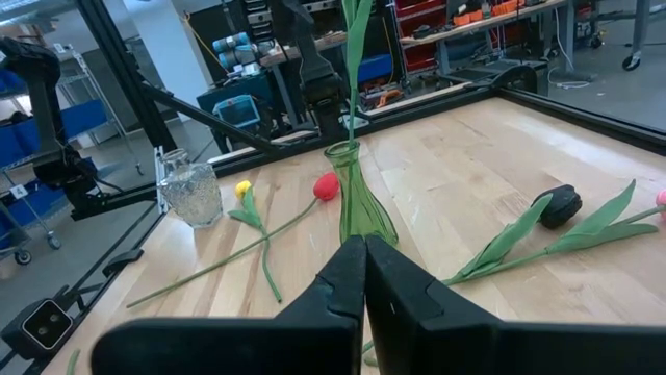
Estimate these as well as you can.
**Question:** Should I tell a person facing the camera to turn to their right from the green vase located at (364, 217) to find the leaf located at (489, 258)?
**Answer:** No.

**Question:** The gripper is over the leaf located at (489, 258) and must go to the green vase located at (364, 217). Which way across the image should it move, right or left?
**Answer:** Left.

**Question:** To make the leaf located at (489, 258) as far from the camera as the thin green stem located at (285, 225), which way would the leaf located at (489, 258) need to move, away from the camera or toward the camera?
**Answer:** Away from the camera.

